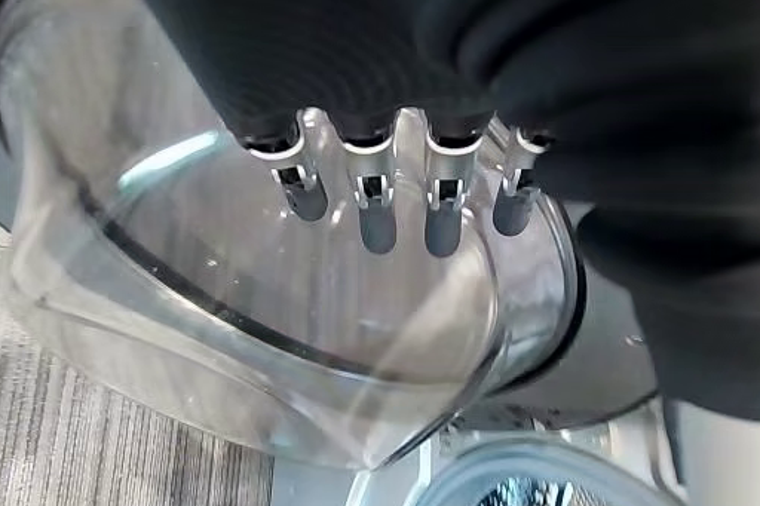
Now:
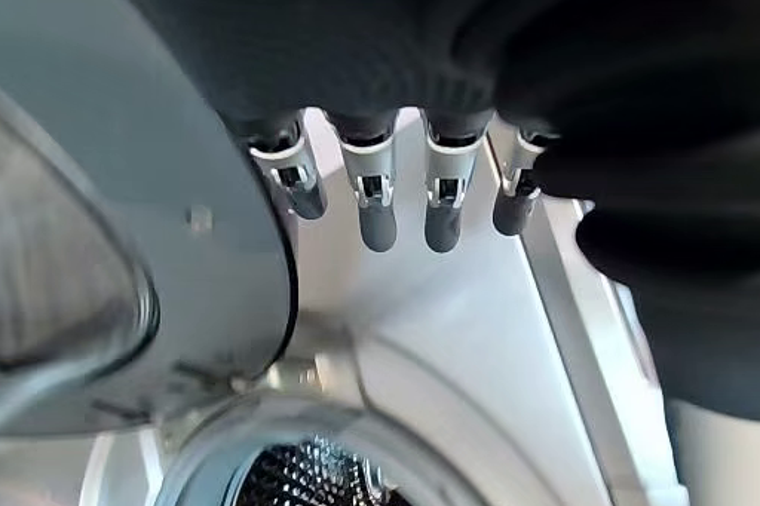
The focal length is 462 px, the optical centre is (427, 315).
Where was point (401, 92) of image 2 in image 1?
on the gripper
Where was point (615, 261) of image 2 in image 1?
on the gripper
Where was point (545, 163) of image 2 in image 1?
on the gripper
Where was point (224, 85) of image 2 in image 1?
on the gripper
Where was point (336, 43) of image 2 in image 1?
on the gripper
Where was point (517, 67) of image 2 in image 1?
on the gripper
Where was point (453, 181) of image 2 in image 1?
on the gripper
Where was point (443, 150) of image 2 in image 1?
on the gripper
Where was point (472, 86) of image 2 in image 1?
on the gripper
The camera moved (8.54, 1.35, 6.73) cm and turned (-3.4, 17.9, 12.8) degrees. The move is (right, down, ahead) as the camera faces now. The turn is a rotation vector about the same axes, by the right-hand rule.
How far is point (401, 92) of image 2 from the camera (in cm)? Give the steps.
Same point in image 1: it moves with the camera, so can't triangulate
Depth by eye ≈ 7.8 cm
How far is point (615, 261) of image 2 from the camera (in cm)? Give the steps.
Same point in image 1: it moves with the camera, so can't triangulate
Depth by eye ≈ 7.5 cm
